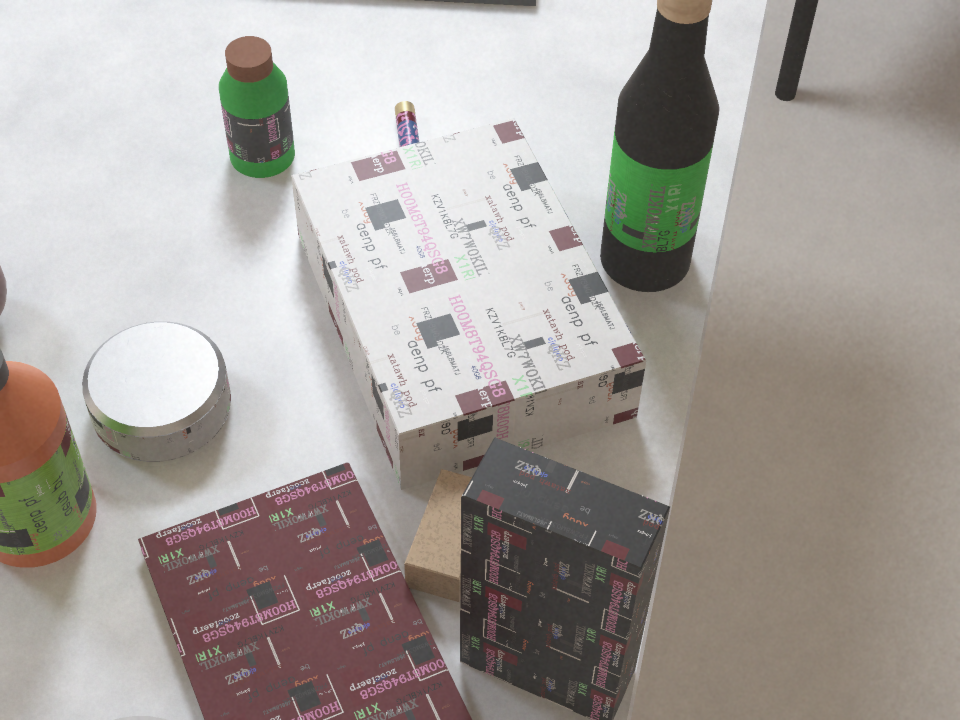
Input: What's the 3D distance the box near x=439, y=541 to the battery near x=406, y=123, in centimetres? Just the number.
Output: 34.2
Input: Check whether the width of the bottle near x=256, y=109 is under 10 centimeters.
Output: yes
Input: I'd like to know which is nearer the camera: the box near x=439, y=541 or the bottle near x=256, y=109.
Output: box
